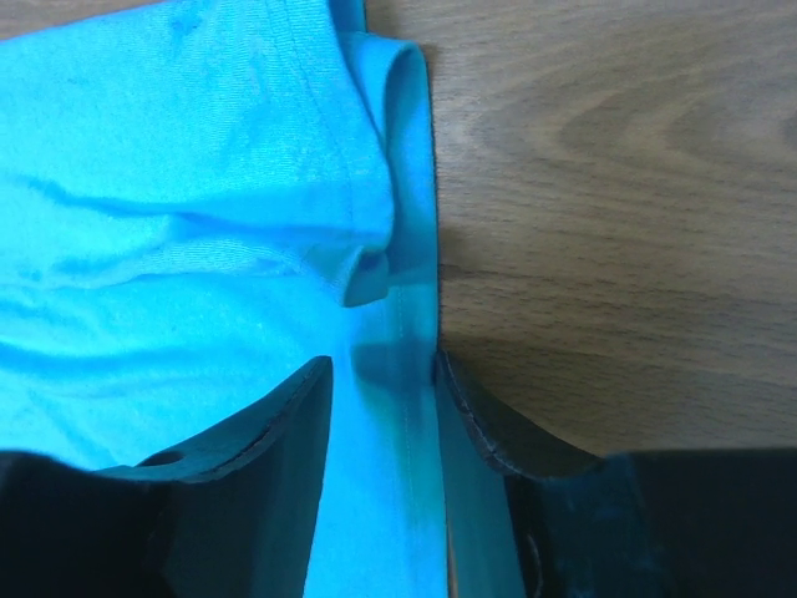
[request] How far are the gripper fingertips from the turquoise cloth at pixel 217,175?
[reply] About 0.076 metres
